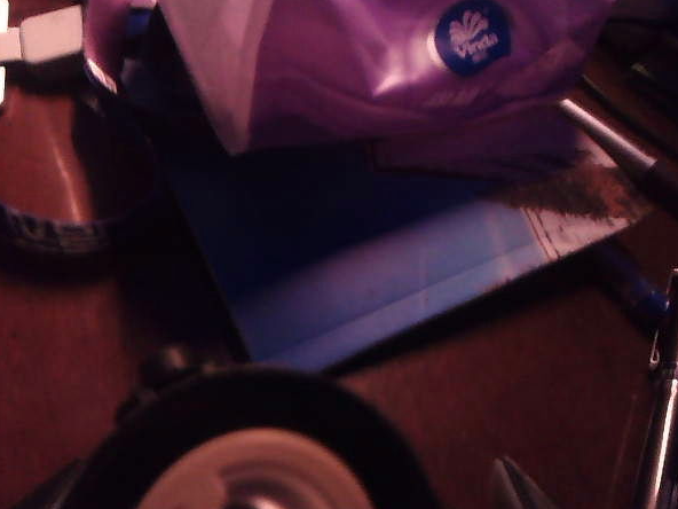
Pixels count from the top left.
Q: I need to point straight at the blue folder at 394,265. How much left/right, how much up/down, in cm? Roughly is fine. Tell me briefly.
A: 2 cm right and 0 cm up should do it.
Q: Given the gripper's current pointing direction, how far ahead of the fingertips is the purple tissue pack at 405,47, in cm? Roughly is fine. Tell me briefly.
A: Roughly 8 cm.
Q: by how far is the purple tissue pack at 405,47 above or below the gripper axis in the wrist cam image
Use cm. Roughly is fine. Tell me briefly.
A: A correction of 6 cm up.
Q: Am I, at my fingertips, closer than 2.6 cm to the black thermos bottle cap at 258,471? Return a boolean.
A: true
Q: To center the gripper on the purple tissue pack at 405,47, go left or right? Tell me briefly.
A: Right.
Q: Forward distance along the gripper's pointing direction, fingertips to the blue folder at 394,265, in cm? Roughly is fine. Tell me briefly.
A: Looks like 7 cm.
